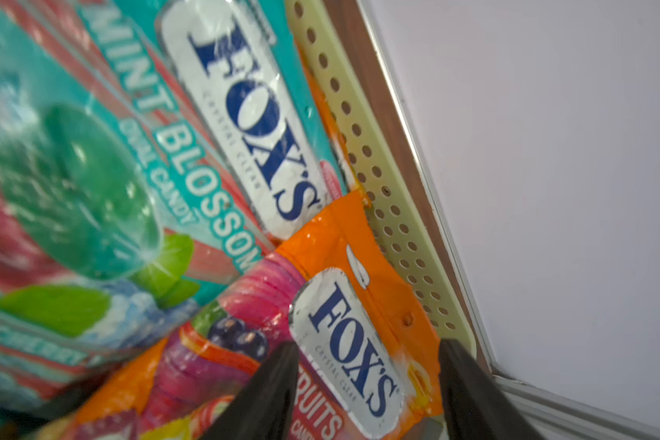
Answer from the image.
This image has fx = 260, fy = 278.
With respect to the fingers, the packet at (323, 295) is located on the left.
